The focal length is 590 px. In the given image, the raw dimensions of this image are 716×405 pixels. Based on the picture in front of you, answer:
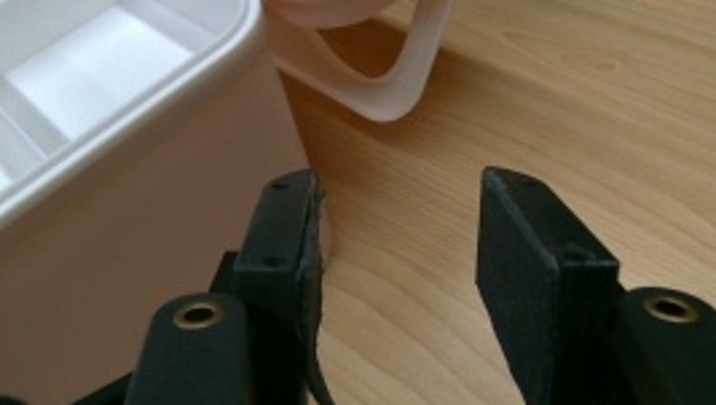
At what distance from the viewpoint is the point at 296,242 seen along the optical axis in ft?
0.26

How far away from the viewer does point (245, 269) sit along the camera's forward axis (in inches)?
2.86

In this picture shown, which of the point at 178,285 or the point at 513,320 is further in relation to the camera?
the point at 178,285

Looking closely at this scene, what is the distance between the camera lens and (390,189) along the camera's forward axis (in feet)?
0.95

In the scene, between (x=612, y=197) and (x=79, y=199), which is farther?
(x=612, y=197)

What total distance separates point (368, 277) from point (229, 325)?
0.646 feet

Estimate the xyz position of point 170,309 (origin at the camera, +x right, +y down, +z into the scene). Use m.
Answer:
(-0.022, 0.013, 0.070)

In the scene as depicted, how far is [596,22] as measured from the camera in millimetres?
334

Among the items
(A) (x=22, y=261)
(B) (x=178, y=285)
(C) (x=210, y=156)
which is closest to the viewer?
(A) (x=22, y=261)

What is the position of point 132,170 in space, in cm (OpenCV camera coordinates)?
(-6.2, -0.9, 15.8)

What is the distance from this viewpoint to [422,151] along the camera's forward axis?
299mm

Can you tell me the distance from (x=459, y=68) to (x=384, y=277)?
0.14 m

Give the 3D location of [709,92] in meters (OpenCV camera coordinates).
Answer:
(0.175, -0.055, 0.288)

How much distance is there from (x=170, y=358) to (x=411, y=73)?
0.680ft

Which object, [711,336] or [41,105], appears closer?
[711,336]

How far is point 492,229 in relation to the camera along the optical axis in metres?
0.10

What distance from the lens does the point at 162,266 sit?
18.8cm

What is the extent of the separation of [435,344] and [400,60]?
12.1 centimetres

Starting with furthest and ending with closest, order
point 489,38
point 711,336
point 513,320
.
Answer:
point 489,38
point 513,320
point 711,336

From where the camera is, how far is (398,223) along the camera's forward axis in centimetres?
27.5

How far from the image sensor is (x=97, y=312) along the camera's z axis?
0.18 meters

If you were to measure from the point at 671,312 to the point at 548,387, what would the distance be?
0.02 m

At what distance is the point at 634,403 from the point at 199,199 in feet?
0.47
